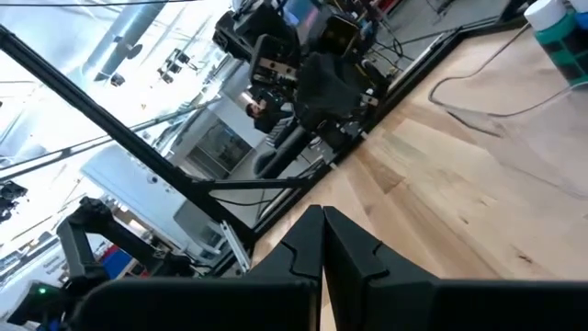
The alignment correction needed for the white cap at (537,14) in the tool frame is 227 mm right and 94 mm up.
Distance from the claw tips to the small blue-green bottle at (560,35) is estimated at 341 mm.
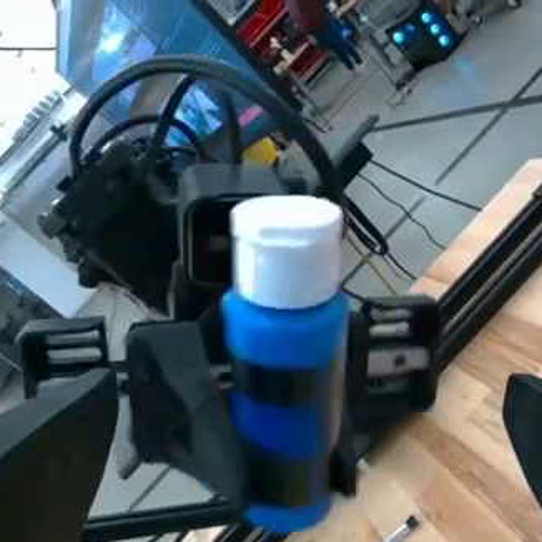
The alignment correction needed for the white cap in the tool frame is 5 mm left and 29 mm up.
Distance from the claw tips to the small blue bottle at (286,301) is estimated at 27 mm.
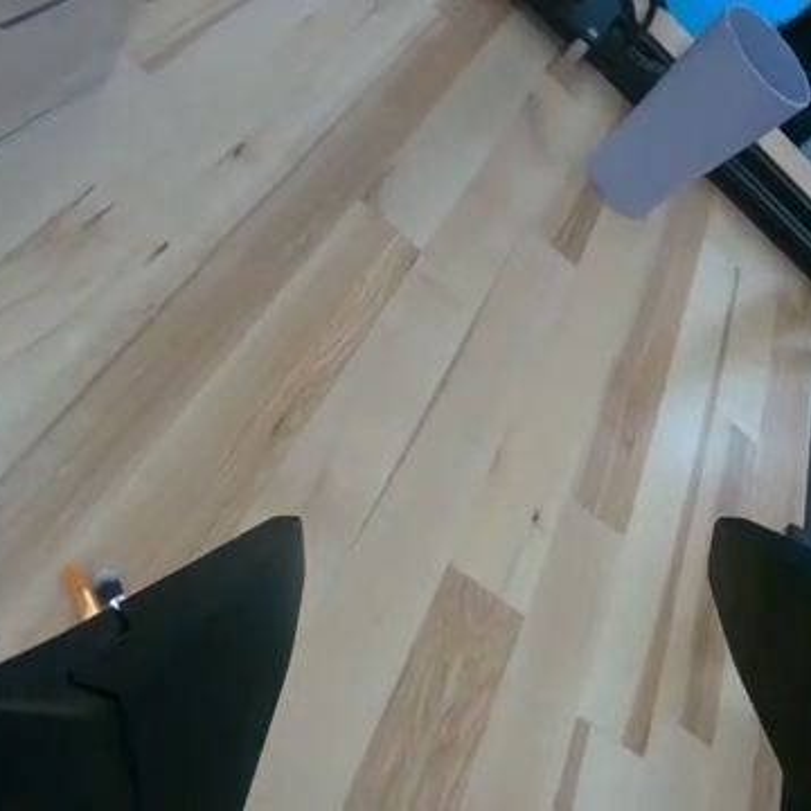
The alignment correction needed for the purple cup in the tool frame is 152 mm right and 88 mm up.
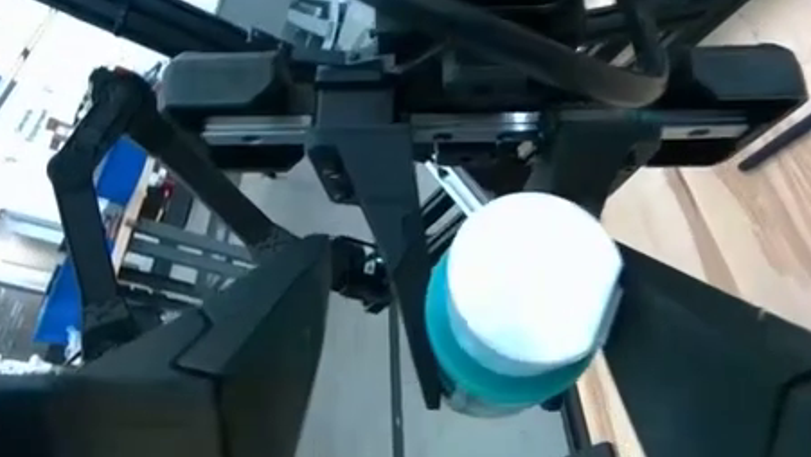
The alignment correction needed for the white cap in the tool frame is 9 mm right and 10 mm up.
